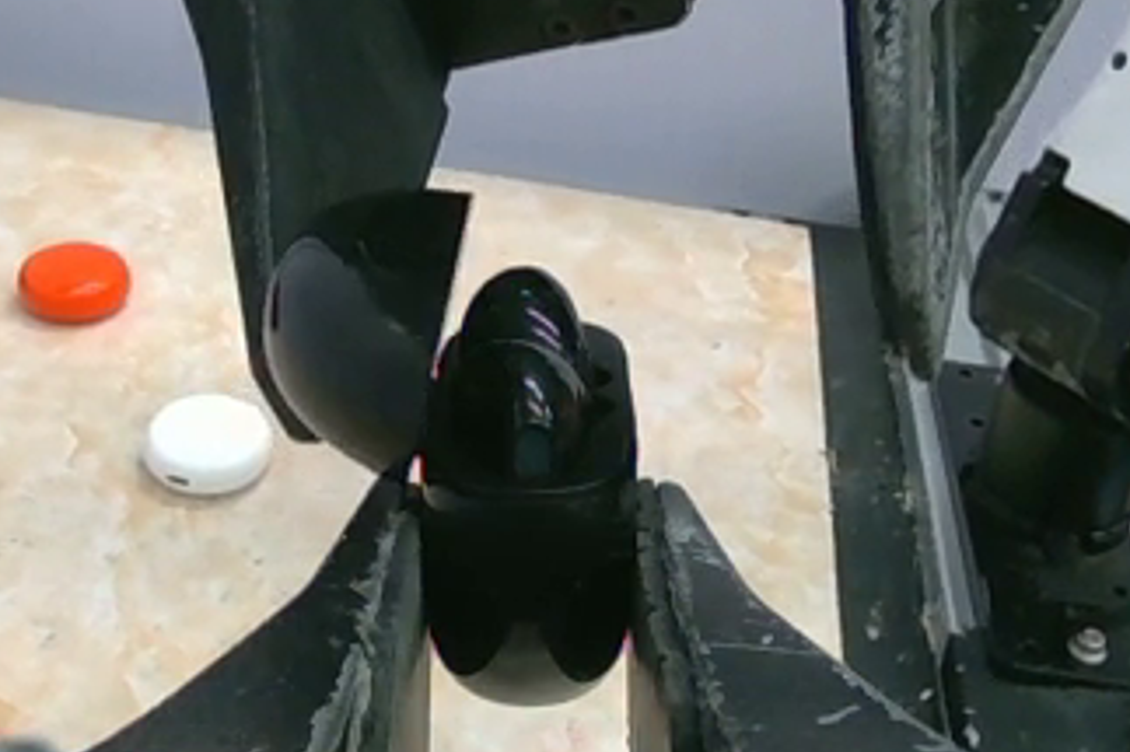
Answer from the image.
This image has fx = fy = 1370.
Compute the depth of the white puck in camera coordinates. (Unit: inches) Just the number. 20.7
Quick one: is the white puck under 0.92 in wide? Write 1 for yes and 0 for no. 0
